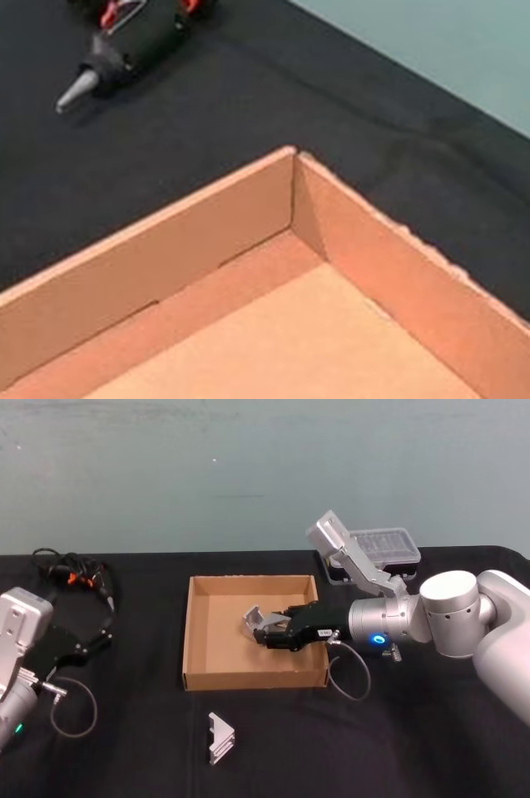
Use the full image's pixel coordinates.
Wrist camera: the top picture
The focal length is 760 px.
Q: Tell me how far into the scene the spot at <456, 351> sits, measured from the camera. Report lengths in cm.
A: 26.6 cm
Q: Is the spot at <414, 21> in front of the spot at <280, 248>, as seen from the camera? Answer yes or no.
A: no
Q: Which sits further from the lens, the spot at <123, 342> or the spot at <125, 70>?
A: the spot at <125, 70>
Q: Hey, which is nearer the camera, the spot at <420, 173> or the spot at <257, 175>?
A: the spot at <257, 175>
Q: Between the spot at <280, 248> and the spot at <456, 351>, how far is it? Report lengths in cm.
A: 8.0 cm
